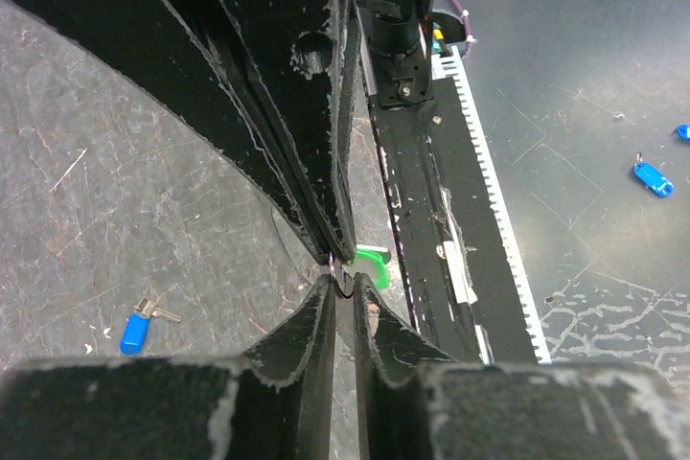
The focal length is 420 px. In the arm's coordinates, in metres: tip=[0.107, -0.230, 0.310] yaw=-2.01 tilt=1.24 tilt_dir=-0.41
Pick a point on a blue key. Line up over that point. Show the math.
Blue key: pixel (137, 329)
Going straight down, the gripper lands at: (372, 348)
Offset right in the image ≈ -0.252 m
Offset up in the image ≈ 0.022 m
Image right, in the arm's axes = (cos(yaw), sin(yaw)) = (cos(-2.01), sin(-2.01)) = (-0.425, -0.905)
Image up, in the arm's axes = (-sin(yaw), cos(yaw)) = (0.905, -0.425)
Move = offset right × image right + offset up × image up = -0.252 × (-0.425, -0.905) + 0.022 × (0.905, -0.425) = (0.127, 0.219) m
Goal = tip + move = (0.107, -0.230) + (0.127, 0.219) = (0.234, -0.011) m
Length of the move = √(0.127² + 0.219²) = 0.253 m
Lined up before moving (within 0.02 m)? 0.253 ≥ 0.02, so no
